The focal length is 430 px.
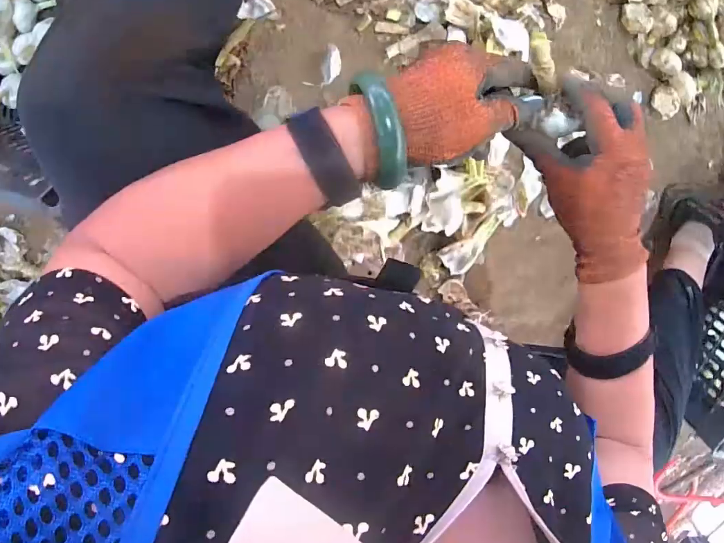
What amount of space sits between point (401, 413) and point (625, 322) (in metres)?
0.215

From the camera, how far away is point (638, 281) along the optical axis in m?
0.269

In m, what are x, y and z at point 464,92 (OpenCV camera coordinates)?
(0.059, -0.100, 0.221)

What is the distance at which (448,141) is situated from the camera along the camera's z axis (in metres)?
0.227

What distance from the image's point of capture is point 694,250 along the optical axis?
52.0 centimetres

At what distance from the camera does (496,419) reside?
0.597ft

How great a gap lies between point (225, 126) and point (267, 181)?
81 millimetres

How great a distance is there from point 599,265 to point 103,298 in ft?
0.999

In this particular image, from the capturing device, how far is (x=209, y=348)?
0.504 feet

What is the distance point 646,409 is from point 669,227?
0.481 meters

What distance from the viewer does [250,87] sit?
490 millimetres

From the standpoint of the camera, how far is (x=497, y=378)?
19.9 centimetres

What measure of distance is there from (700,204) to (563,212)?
0.489 meters

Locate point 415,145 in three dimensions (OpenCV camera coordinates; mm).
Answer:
(30, -69, 226)

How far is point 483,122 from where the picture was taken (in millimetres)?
229

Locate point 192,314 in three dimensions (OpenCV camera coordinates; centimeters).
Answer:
(-7.4, 2.0, 17.6)

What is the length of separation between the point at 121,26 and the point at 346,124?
17.5cm

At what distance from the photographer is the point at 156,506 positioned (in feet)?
0.337
